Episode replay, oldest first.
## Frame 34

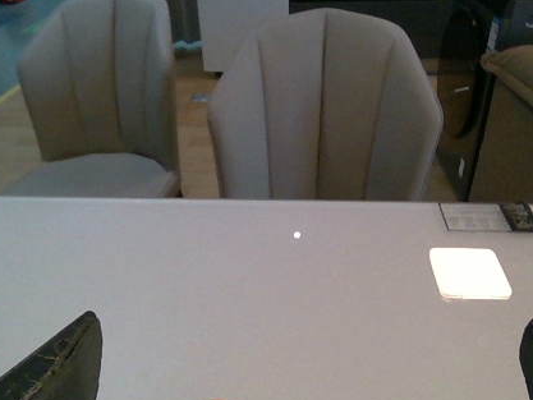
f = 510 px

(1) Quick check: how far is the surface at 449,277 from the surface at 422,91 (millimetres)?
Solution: 473
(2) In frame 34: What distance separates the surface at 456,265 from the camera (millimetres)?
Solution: 678
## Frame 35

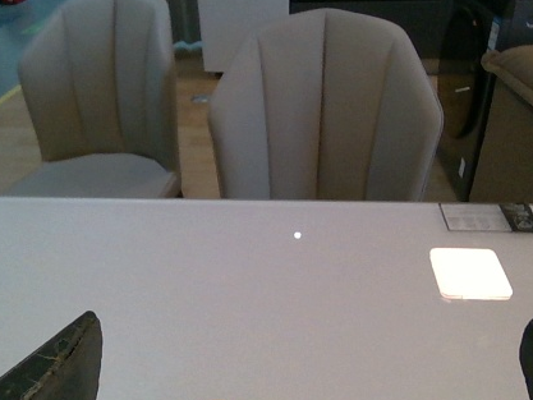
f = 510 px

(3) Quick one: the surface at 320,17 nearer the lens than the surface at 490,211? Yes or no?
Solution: No
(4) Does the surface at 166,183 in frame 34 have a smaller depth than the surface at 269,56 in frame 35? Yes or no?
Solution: No
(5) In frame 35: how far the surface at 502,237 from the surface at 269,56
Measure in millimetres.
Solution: 570
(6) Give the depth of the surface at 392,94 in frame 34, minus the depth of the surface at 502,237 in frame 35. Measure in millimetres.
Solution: 291
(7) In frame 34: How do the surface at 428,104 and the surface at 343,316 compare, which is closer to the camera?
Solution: surface at 343,316
